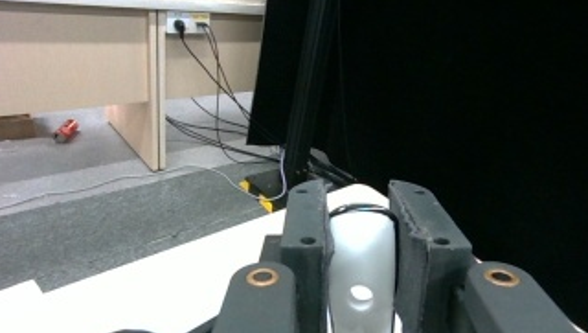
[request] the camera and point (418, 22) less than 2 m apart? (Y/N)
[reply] Y
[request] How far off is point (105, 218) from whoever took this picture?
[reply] 1.50 m
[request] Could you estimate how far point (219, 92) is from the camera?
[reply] 1.80 m
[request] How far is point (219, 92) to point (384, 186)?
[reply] 0.84 m
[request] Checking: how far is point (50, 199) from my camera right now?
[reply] 1.54 m
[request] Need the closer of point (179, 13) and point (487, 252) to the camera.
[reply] Point (487, 252)
